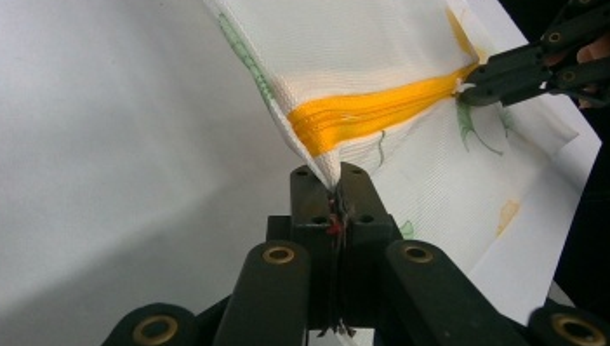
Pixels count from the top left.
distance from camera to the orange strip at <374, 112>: 20.4 cm
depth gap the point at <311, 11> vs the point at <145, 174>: 10.2 cm
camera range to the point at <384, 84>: 22.4 cm
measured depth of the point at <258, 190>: 13.9 cm
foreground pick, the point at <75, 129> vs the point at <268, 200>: The point at <75, 129>
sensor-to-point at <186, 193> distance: 12.1 cm
